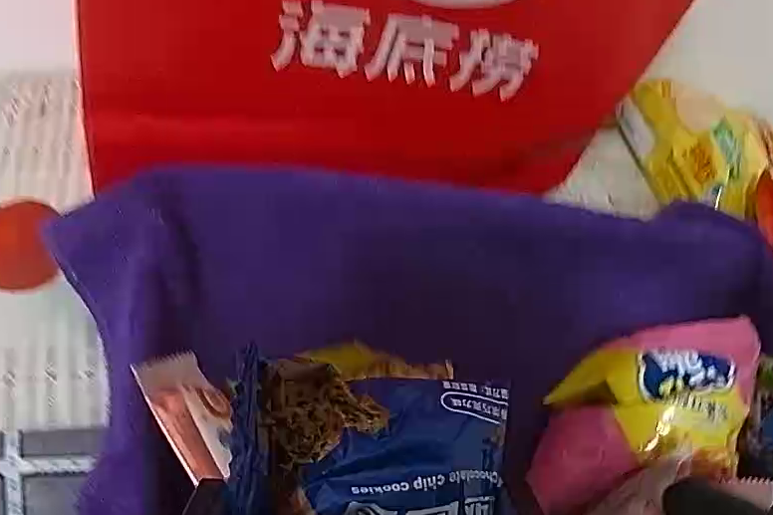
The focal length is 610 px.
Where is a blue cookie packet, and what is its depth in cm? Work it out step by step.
Pixel: (403, 498)
Opposite edges: (231, 475), (494, 514)
Size in the image = sqrt((494 - 231)^2 + (514 - 475)^2) = 266 px
Actual size: about 4.8 cm
Distance from the camera = focal length * actual size / size in the image = 610 * 4.8 / 266 = 11.0 cm
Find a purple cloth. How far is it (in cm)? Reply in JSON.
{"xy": [204, 260], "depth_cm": 21.4}
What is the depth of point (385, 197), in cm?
23.4
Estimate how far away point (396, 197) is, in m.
0.235
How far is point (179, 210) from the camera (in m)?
0.207
